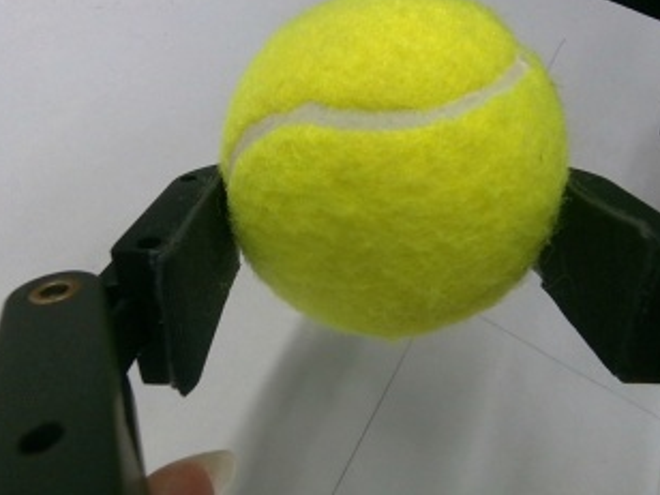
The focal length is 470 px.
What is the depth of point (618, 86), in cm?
25.9
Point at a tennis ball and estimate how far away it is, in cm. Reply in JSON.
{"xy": [395, 157], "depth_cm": 5.8}
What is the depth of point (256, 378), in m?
0.152
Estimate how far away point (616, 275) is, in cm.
7.4
